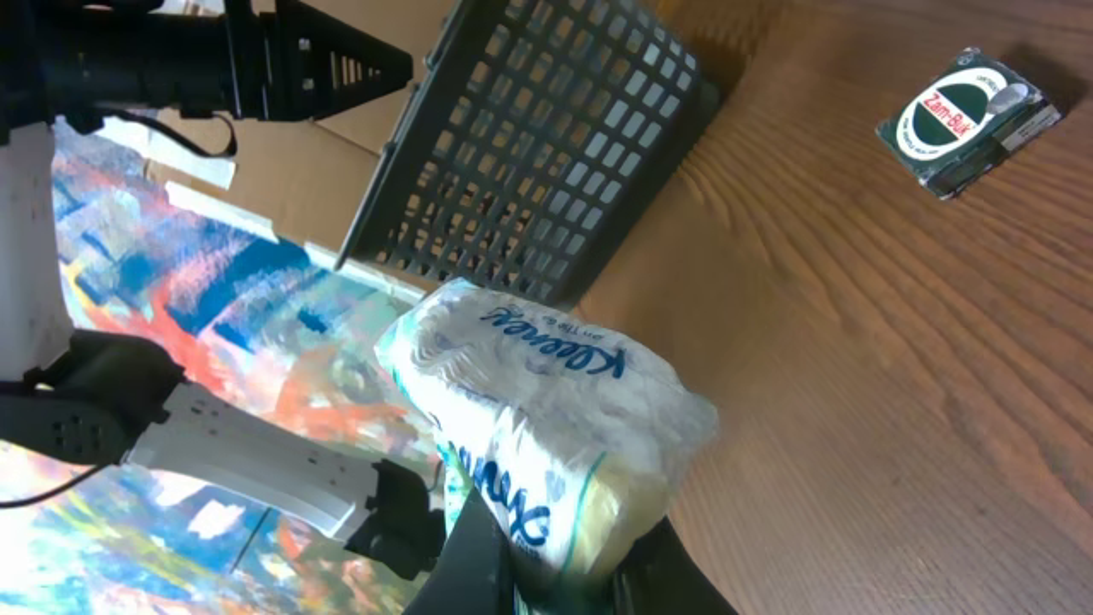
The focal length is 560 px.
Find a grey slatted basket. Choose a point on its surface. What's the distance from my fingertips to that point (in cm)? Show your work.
Where the fingertips would meet: pixel (540, 508), depth ≈ 9.5 cm
Grey slatted basket: pixel (559, 111), depth ≈ 54.3 cm
Ahead = object depth − fingertip depth = 54.3 − 9.5 = 44.8 cm
Right of the fingertips ≈ 1.8 cm
Down from the fingertips ≈ -22.4 cm
Total distance = √(ahead² + right² + down²) = √(44.8² + 1.8² + (-22.4)²) = 50.1 cm
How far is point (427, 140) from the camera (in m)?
0.527
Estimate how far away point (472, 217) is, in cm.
58.7
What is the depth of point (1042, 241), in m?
0.261
